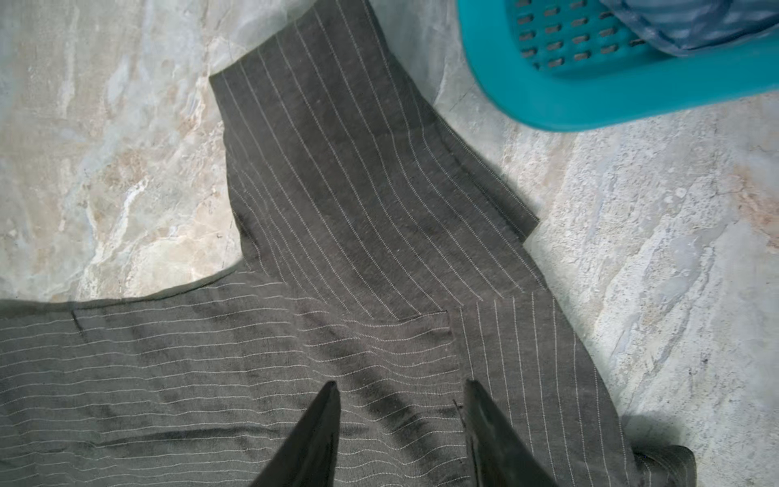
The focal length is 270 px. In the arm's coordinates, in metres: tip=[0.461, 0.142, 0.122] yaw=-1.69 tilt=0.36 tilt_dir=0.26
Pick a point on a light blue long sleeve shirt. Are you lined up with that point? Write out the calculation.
Light blue long sleeve shirt: pixel (695, 25)
Going straight down, the gripper lands at: (416, 291)
Error right in the picture: about 0.149 m
Error up in the picture: about 0.151 m
Picture right, in the arm's axes = (cos(yaw), sin(yaw)) = (cos(-1.69), sin(-1.69)) = (-0.119, -0.993)
Picture up, in the arm's axes = (-sin(yaw), cos(yaw)) = (0.993, -0.119)
Move = error right * picture right + error up * picture up = 0.149 * (-0.119, -0.993) + 0.151 * (0.993, -0.119) = (0.132, -0.166) m
Goal = tip + move = (0.461, 0.142) + (0.132, -0.166) = (0.593, -0.024) m
Length of the move = sqrt(0.132^2 + (-0.166)^2) = 0.212 m
Lined up (within 0.02 m)? 0.212 >= 0.02, so no
